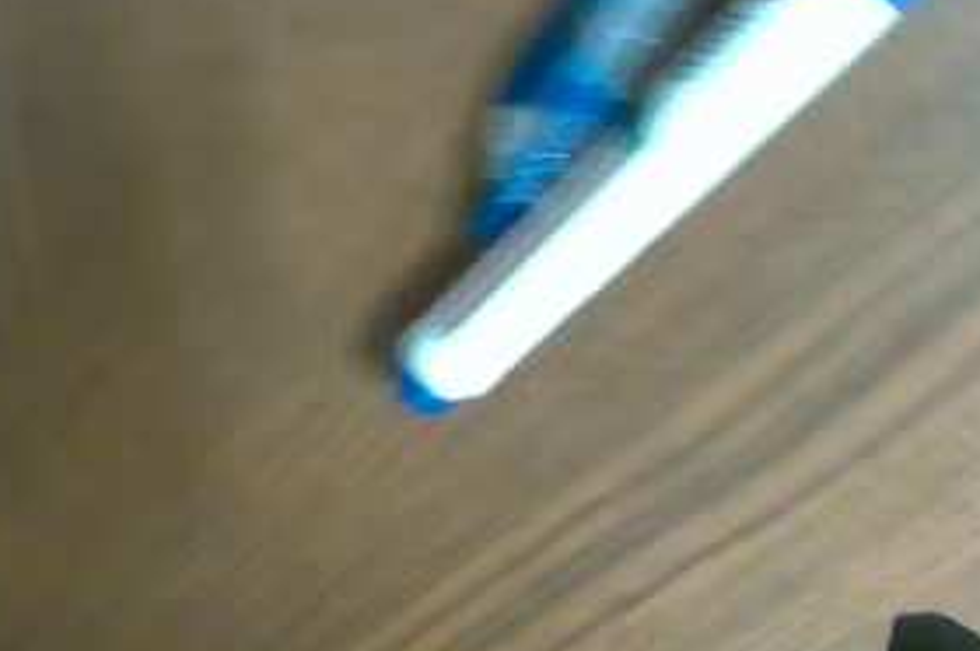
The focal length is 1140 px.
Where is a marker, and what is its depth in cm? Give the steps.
Pixel: (789, 36)
Edge pixels: (704, 32), (787, 118)
Span in the image = √((787 - 704)² + (118 - 32)²) = 120 px
Physical span ≈ 1.8 cm
Distance = focal length · physical span / span in the image = 1140 · 1.8 / 120 = 17.1 cm
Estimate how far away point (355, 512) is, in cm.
23.1
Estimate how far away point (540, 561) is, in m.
0.224
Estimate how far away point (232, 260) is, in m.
0.216
